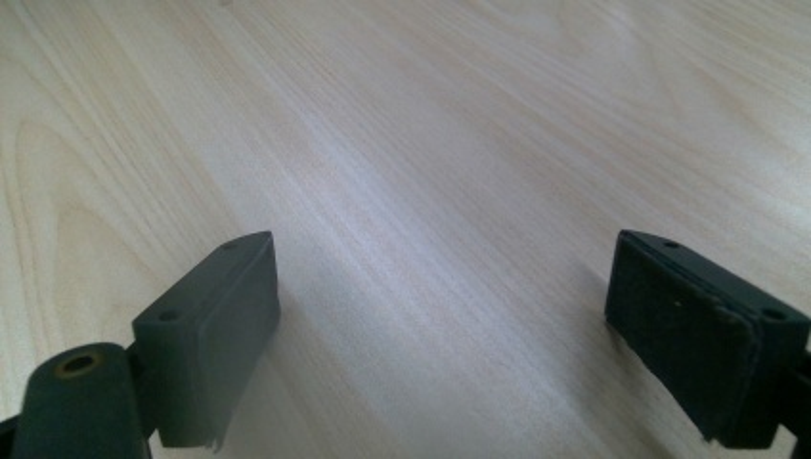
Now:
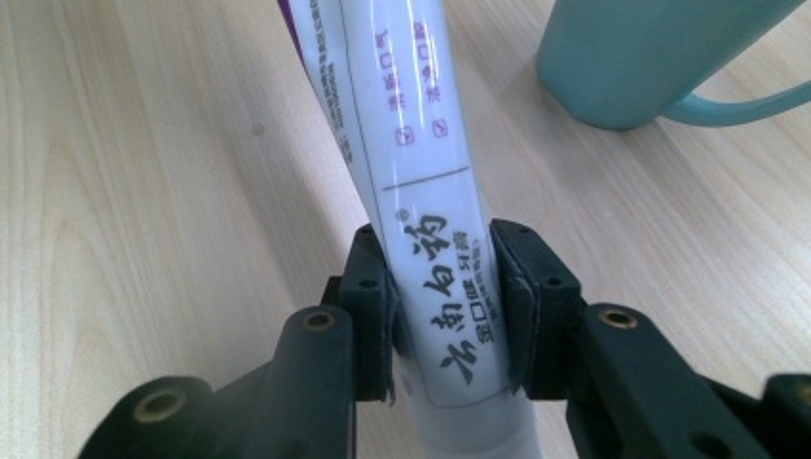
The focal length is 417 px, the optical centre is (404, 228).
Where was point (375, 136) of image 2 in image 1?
out of view
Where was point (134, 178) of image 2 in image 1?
[96, 67]
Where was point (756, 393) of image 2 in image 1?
out of view
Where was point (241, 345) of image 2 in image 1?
[258, 185]
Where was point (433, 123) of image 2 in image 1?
out of view
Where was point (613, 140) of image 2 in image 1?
out of view
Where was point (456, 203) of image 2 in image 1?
out of view
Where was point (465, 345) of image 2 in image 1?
out of view
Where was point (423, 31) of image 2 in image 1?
out of view
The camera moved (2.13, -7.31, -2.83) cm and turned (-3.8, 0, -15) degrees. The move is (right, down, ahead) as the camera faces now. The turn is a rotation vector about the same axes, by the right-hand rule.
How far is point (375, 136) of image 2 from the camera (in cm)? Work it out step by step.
Same point in image 1: out of view, so can't triangulate
Estimated depth: about 6.8 cm
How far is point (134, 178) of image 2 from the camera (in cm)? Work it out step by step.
Same point in image 1: (96, 67)
Lens distortion: small
With the camera's turn undone = (96, 67) rotated by (3.8, 0, 15) degrees = (143, -43)
Parallax in y = -43 - 178 = -221 px
Pixels from centre = -43 - 228 = -271 px
Depth = (focal length * move down - pixels from centre * move ahead) / parallax = (417 * (-7.31) - (-271) * (-2.83)) / (-221) = (-3048.27 - 766.93) / (-221) = -3815.2 / (-221) = 17.3 cm
